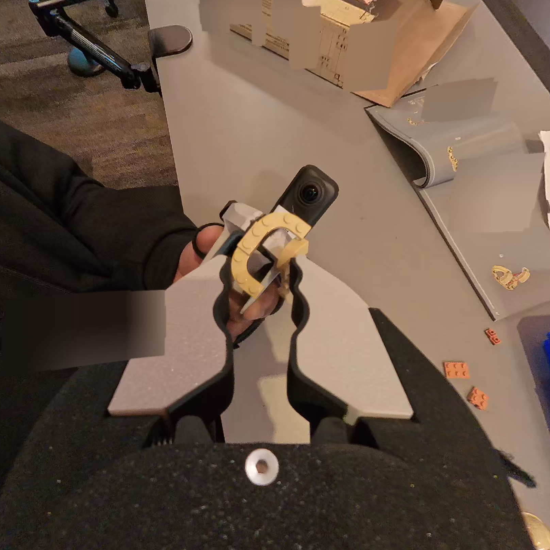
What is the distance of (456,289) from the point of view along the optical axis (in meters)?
0.335

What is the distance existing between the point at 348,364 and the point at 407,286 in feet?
0.963

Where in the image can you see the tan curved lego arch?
(254,259)

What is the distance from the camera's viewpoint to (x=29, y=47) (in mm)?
1578

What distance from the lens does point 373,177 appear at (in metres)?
0.379

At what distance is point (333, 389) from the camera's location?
6.8 centimetres

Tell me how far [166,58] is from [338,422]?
1.861 ft

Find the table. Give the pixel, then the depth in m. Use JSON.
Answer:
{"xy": [288, 122], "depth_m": 0.404}

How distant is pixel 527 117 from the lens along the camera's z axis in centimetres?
41.7

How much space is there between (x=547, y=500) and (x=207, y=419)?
15.16 inches

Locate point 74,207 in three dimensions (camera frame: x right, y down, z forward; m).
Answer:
(-0.256, -0.087, 0.337)

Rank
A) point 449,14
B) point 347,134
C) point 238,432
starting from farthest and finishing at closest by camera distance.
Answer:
point 449,14 > point 347,134 > point 238,432

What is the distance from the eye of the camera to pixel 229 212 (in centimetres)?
17.2

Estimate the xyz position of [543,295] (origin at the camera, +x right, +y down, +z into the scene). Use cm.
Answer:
(30.9, 2.4, 33.3)

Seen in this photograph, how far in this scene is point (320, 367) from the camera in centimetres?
7.4

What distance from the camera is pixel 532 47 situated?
1.512ft

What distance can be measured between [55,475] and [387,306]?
12.81 inches

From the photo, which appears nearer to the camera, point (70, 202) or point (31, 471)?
point (31, 471)

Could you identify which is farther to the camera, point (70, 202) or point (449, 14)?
point (449, 14)
